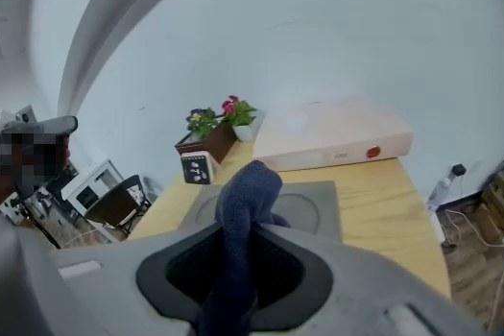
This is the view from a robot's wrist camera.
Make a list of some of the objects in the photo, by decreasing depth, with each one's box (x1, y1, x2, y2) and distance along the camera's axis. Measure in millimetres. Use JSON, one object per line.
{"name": "black chair", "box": [84, 175, 152, 235], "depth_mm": 779}
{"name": "white flower pot", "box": [232, 122, 255, 142], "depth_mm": 455}
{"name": "brown planter box", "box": [175, 122, 236, 163], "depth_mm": 432}
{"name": "black and white calendar", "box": [180, 151, 217, 184], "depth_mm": 378}
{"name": "gray square mat", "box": [181, 181, 343, 242], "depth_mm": 171}

